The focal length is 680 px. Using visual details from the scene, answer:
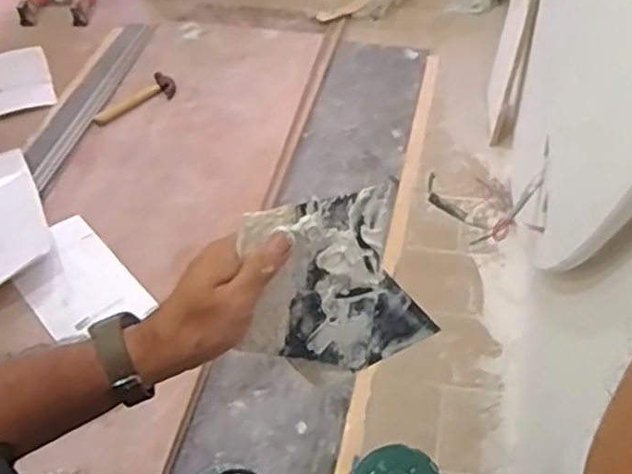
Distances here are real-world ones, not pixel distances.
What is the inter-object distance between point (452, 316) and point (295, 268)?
127.7cm

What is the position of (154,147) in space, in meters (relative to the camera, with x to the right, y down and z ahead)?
(-0.462, -0.261, 2.043)

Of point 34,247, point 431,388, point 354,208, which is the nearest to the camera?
point 354,208

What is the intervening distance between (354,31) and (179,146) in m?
0.798

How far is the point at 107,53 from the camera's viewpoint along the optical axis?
249.5 centimetres

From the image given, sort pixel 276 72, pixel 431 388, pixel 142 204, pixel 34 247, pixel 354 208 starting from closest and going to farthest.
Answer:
1. pixel 354 208
2. pixel 431 388
3. pixel 34 247
4. pixel 142 204
5. pixel 276 72

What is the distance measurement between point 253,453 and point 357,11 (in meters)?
1.652

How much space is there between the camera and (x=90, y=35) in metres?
2.565

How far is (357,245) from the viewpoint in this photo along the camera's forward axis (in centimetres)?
47.9

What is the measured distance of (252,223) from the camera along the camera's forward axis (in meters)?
0.458

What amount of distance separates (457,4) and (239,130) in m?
1.025

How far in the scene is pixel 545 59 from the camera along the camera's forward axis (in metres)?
1.921

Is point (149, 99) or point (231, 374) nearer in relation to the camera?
point (231, 374)

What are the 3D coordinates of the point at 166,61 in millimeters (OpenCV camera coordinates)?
(-492, -588, 2343)

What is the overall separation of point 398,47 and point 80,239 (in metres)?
1.229

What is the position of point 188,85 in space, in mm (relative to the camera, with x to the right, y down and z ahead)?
(-405, -492, 2264)

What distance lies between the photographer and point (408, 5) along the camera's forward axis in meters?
2.512

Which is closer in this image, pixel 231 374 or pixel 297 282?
pixel 297 282

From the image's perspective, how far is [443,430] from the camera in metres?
1.497

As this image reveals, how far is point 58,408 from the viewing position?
454 millimetres

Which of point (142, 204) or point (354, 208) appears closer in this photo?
point (354, 208)

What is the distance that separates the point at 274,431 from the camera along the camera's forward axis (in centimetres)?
152.8

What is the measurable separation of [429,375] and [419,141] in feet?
2.556
